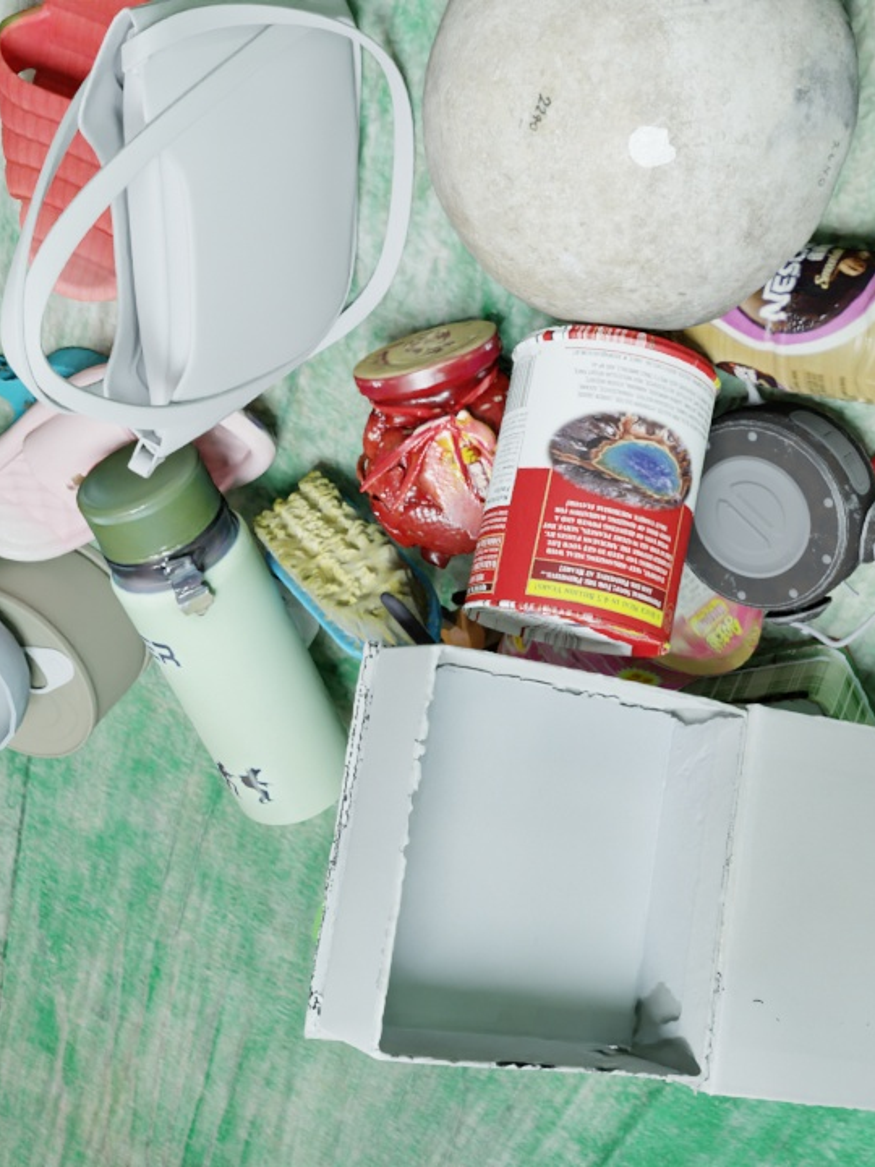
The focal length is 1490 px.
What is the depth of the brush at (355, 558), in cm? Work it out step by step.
Opposite edges: (297, 483), (434, 642)
True size parallel to the image plane ≈ 10.7 cm
Size in the image = sqrt((434 - 297)^2 + (642 - 483)^2) = 210 px
Distance = focal length * true size / size in the image = 1490 * 10.7 / 210 = 75.9 cm
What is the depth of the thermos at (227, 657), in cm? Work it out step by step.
Opposite edges: (118, 449), (324, 810)
True size parallel to the image plane ≈ 22.1 cm
Size in the image = sqrt((324 - 118)^2 + (810 - 449)^2) = 416 px
Distance = focal length * true size / size in the image = 1490 * 22.1 / 416 = 79.2 cm
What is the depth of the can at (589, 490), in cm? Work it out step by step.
Opposite edges: (624, 327), (561, 645)
True size parallel to the image plane ≈ 13.4 cm
Size in the image = sqrt((624 - 561)^2 + (645 - 327)^2) = 324 px
Distance = focal length * true size / size in the image = 1490 * 13.4 / 324 = 61.6 cm
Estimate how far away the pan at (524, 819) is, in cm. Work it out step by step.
Opposite edges: (333, 852), (766, 855)
True size parallel to the image plane ≈ 21.5 cm
Size in the image = sqrt((766 - 333)^2 + (855 - 852)^2) = 433 px
Distance = focal length * true size / size in the image = 1490 * 21.5 / 433 = 74.0 cm
